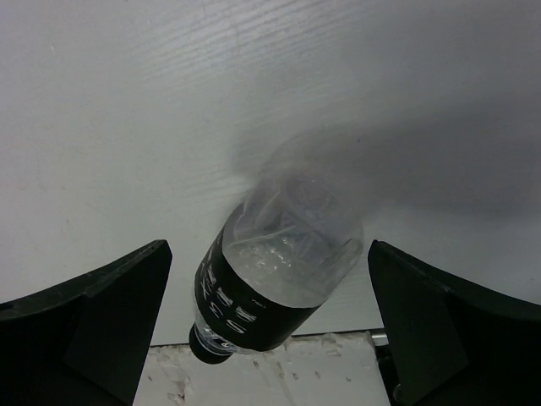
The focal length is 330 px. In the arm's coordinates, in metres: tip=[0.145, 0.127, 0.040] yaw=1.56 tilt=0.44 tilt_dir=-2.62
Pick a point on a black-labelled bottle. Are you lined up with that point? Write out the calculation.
Black-labelled bottle: pixel (280, 271)
Where the gripper would land: (267, 248)
Error right in the image ≈ 0.007 m
Error up in the image ≈ -0.007 m
Image right, in the arm's axes = (cos(yaw), sin(yaw)) = (cos(1.56), sin(1.56)) = (0.011, 1.000)
Image up, in the arm's axes = (-sin(yaw), cos(yaw)) = (-1.000, 0.011)
Move = error right × image right + error up × image up = 0.007 × (0.011, 1.000) + (-0.007) × (-1.000, 0.011) = (0.007, 0.007) m
Goal = tip + move = (0.145, 0.127) + (0.007, 0.007) = (0.152, 0.134) m
Length of the move = √(0.007² + 0.007²) = 0.010 m
Lined up (within 0.02 m)? 0.010 < 0.02, so yes
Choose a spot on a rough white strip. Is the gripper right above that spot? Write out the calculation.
Rough white strip: pixel (280, 376)
Where the gripper would land: (267, 248)
Error right in the image ≈ -0.003 m
Error up in the image ≈ -0.146 m
Image right, in the arm's axes = (cos(yaw), sin(yaw)) = (cos(1.56), sin(1.56)) = (0.011, 1.000)
Image up, in the arm's axes = (-sin(yaw), cos(yaw)) = (-1.000, 0.011)
Move = error right × image right + error up × image up = -0.003 × (0.011, 1.000) + (-0.146) × (-1.000, 0.011) = (0.146, -0.005) m
Goal = tip + move = (0.145, 0.127) + (0.146, -0.005) = (0.291, 0.122) m
Length of the move = √(0.146² + (-0.005)²) = 0.146 m
Lined up (within 0.02 m)? 0.146 ≥ 0.02, so no
